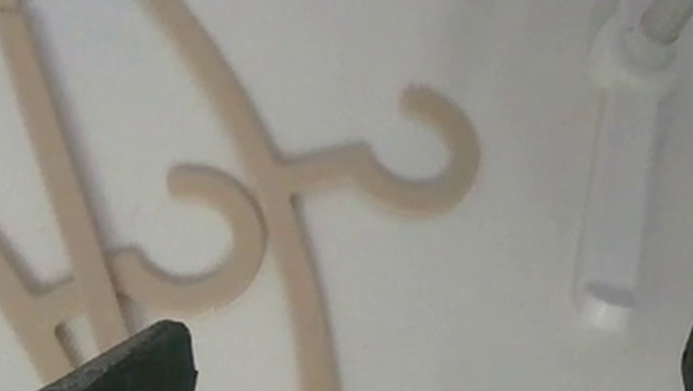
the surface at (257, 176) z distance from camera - 48.5 centimetres
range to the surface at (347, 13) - 54.1 centimetres
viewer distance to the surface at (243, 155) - 49.0 centimetres
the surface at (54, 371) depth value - 42.8 centimetres
